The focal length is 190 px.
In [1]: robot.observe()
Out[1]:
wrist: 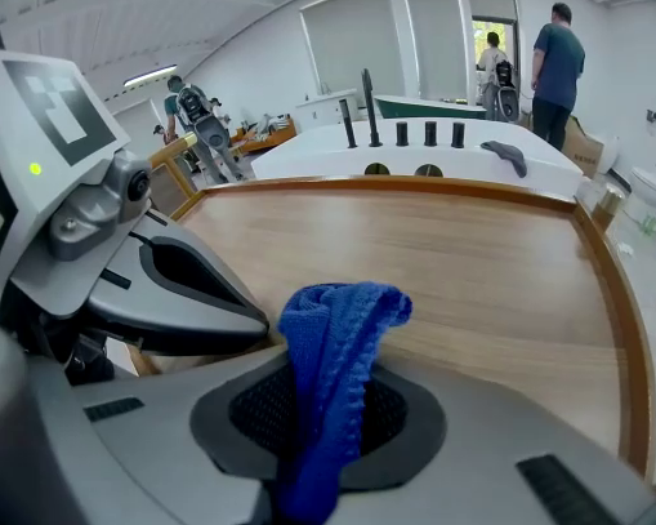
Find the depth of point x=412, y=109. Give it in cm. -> I'd say 165 cm.
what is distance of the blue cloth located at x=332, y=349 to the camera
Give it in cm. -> It's about 8 cm away.
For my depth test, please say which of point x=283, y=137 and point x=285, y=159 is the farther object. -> Point x=283, y=137 is the farther one.
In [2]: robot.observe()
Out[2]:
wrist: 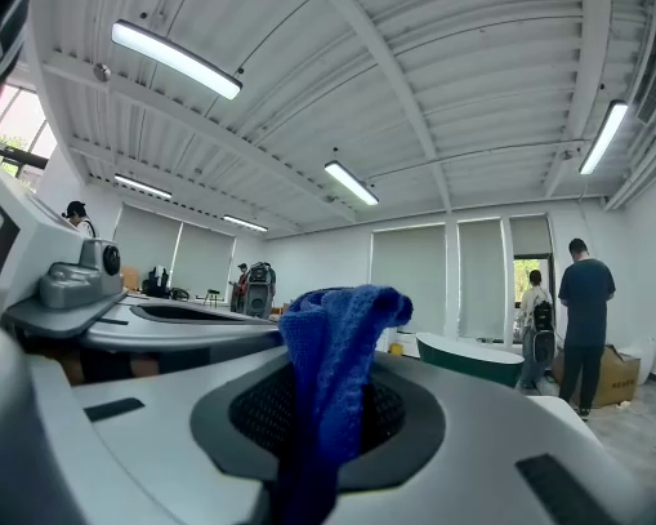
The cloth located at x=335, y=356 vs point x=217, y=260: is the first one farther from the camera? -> No.
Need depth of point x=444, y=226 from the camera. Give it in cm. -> The camera is 341 cm from point x=444, y=226.
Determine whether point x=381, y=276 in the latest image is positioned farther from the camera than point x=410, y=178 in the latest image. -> Yes.
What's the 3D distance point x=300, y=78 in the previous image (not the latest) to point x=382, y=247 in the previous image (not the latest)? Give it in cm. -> They're about 433 cm apart.
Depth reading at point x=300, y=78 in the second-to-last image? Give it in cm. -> Its depth is about 277 cm.
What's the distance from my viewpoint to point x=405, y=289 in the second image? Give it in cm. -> About 370 cm from the camera.
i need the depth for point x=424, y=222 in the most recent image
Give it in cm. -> Somewhere near 362 cm.
